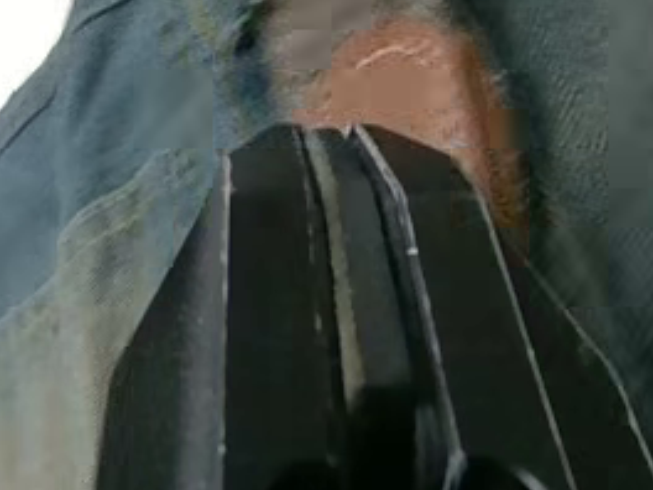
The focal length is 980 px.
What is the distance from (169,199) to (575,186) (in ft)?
0.411

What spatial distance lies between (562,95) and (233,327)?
6.8 centimetres

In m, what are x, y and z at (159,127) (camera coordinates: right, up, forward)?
(-0.041, 0.028, 0.232)

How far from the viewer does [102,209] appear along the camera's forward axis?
24.8cm

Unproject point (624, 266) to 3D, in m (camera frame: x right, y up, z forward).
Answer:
(0.032, -0.002, 0.109)

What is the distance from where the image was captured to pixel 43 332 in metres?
0.267

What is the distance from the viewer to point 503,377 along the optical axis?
63mm

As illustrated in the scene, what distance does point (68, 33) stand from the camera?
27.8cm

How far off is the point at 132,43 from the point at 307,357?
20.2cm

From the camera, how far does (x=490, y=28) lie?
127mm

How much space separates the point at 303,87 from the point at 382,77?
15mm

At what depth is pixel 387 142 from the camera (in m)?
0.092

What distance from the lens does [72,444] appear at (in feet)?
0.790

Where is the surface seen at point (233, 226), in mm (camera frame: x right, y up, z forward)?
(-7, 1, 71)

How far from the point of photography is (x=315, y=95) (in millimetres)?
130

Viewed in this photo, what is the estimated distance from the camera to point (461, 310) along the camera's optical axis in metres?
0.067

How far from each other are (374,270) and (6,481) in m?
0.229
